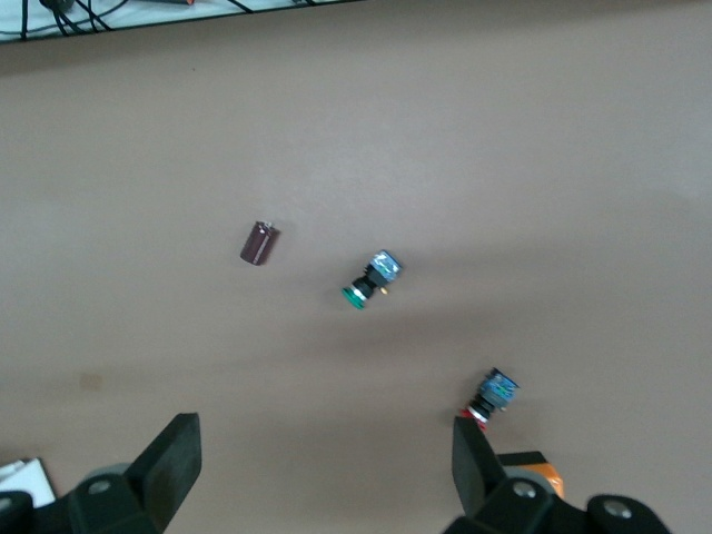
Operator: how far is the hand from the small dark purple cylinder at the finger tips
(Unit: meters) Round it.
Robot: About 0.41 m.
